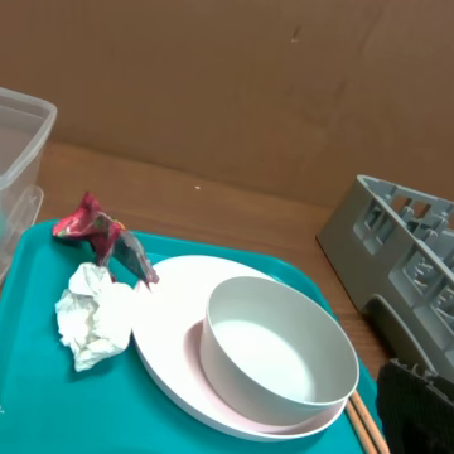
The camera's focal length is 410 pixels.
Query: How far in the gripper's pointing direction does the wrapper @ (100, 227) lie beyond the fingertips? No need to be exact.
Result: 22 cm.
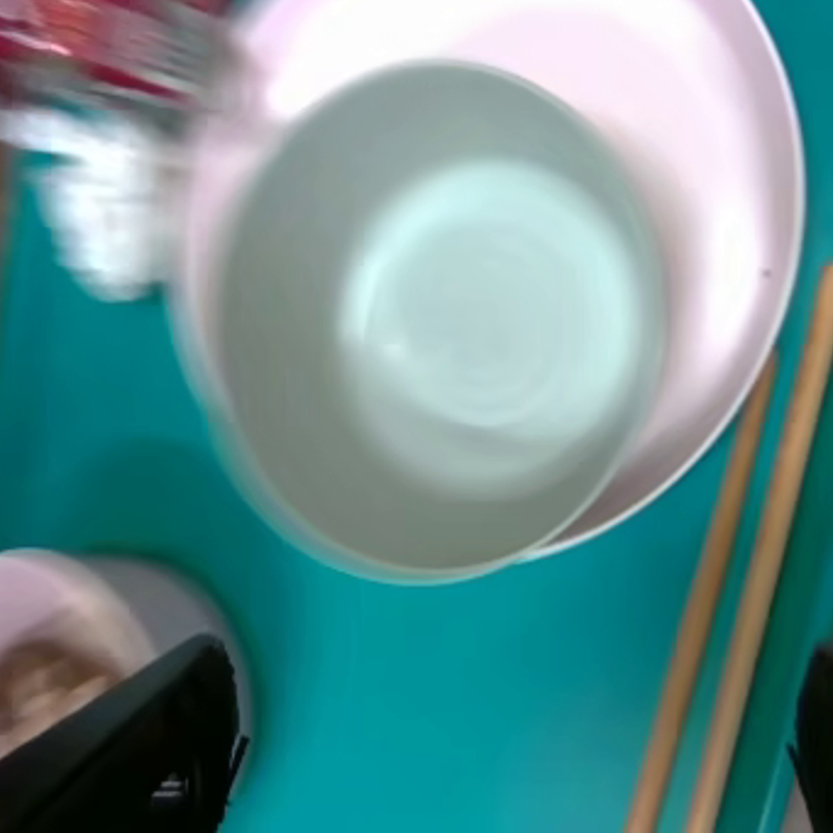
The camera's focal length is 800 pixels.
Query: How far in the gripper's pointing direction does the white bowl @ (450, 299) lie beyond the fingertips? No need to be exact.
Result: 15 cm.
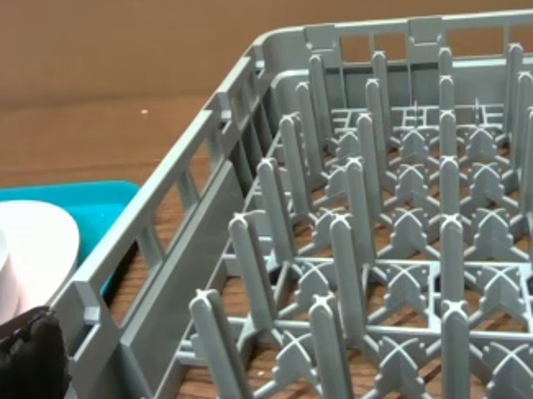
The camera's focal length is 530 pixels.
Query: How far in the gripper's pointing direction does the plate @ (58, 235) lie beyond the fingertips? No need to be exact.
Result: 26 cm.
